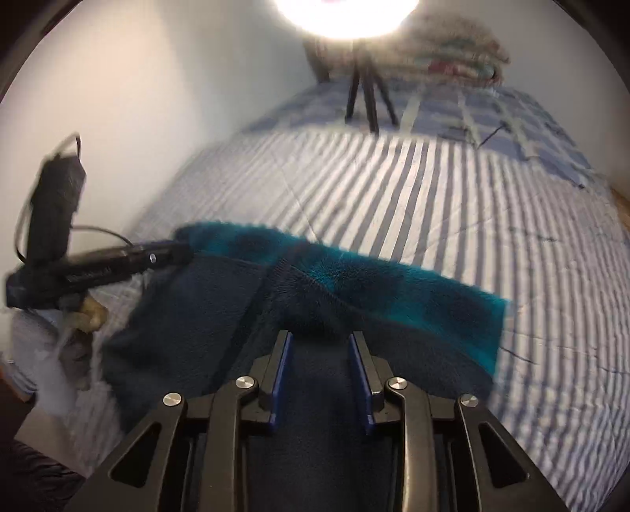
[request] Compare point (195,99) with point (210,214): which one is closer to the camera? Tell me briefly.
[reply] Point (210,214) sits closer.
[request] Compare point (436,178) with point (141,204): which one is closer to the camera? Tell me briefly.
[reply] Point (436,178) sits closer.
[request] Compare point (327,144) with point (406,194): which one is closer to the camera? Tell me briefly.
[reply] Point (406,194) sits closer.
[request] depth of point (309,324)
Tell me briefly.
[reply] Point (309,324) sits about 15.9 cm away.
